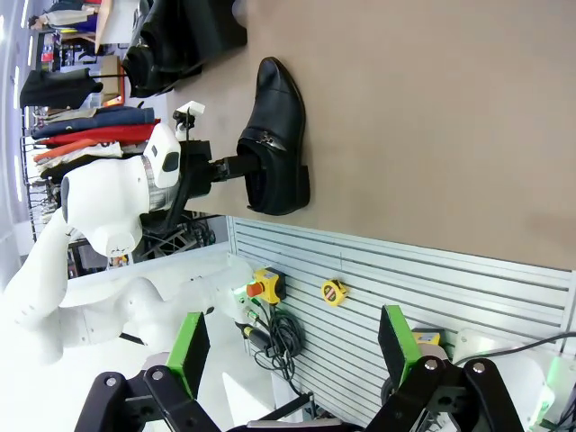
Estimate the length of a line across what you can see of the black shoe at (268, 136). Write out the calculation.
Actual span ~ 10.2 cm
Opposite edges: (240, 138), (302, 134)
Span in the image = sqrt((302 - 240)**2 + (138 - 134)**2) = 62 px
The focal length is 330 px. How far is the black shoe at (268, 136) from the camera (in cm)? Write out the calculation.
Depth = focal length * actual span / span in the image = 330 * 10.2 / 62 = 54.3 cm
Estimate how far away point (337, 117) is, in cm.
47.0
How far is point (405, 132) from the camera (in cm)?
38.8
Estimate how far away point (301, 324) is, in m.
0.886
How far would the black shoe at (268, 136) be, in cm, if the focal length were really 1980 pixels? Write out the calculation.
Depth = focal length * actual span / span in the image = 1980 * 10.2 / 62 = 325.7 cm
